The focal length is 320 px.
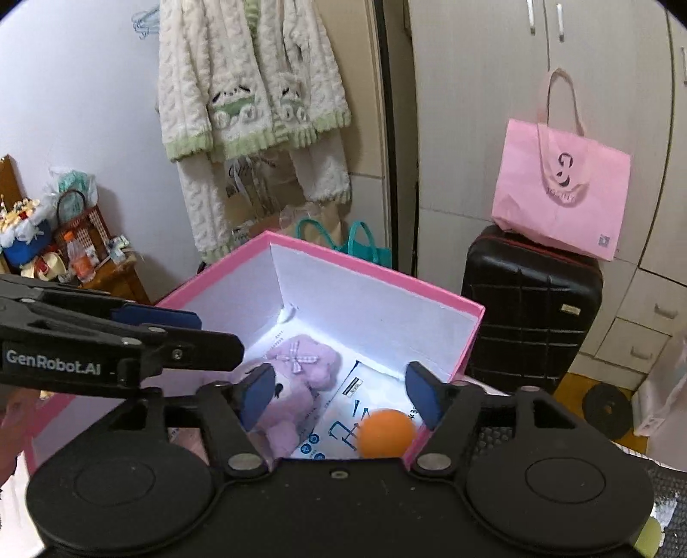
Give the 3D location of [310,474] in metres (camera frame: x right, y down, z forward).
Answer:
(-0.005, 0.034, 0.054)

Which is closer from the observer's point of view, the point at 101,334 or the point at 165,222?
the point at 101,334

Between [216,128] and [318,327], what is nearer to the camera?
[318,327]

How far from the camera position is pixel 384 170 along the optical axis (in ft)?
3.423

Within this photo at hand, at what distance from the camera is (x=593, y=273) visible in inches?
22.13

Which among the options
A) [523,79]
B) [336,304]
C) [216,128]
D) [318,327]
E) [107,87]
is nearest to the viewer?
[336,304]

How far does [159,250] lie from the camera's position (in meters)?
1.286

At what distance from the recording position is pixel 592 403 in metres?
0.802

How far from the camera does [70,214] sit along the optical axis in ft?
2.688

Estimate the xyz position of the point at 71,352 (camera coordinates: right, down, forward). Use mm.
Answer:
(-78, 16, 68)

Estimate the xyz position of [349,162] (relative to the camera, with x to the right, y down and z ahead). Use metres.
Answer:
(0.040, -0.484, 1.081)

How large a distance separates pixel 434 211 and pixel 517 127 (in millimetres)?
370

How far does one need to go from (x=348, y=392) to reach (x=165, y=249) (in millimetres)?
1357

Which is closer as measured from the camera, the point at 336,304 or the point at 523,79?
the point at 336,304

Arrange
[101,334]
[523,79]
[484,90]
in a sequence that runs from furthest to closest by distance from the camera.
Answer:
[484,90], [523,79], [101,334]

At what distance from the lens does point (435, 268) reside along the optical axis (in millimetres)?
1005

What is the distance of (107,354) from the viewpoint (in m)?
0.078

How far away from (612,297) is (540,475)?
1.003 m

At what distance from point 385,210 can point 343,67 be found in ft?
1.764

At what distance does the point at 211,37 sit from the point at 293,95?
11.96 inches

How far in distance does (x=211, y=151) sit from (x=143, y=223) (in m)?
0.676

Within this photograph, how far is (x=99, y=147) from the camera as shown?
88.6 centimetres

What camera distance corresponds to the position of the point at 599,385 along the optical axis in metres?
0.842
